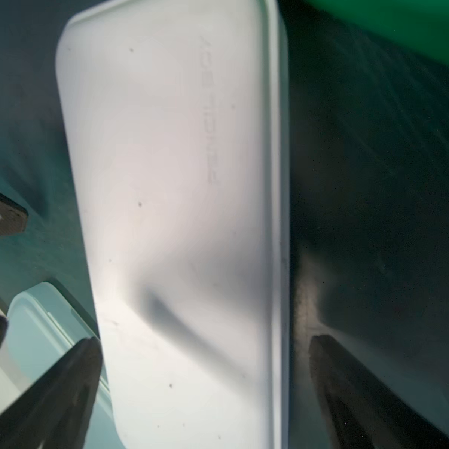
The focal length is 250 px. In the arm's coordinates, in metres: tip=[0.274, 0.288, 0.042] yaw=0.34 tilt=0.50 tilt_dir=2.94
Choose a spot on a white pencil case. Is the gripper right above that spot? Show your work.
White pencil case: pixel (182, 195)
Where the gripper would land: (202, 355)
Error right in the image ≈ -0.007 m
Error up in the image ≈ 0.058 m
Image right, in the arm's axes = (cos(yaw), sin(yaw)) = (cos(0.34), sin(0.34)) = (0.943, 0.333)
Image up, in the arm's axes = (-sin(yaw), cos(yaw)) = (-0.333, 0.943)
Move = error right · image right + error up · image up = -0.007 · (0.943, 0.333) + 0.058 · (-0.333, 0.943) = (-0.026, 0.052) m
Goal = tip + move = (0.274, 0.288) + (-0.026, 0.052) = (0.248, 0.340) m
Length of the move = √((-0.026)² + 0.052²) = 0.058 m
Lined up (within 0.02 m)? 0.058 ≥ 0.02, so no
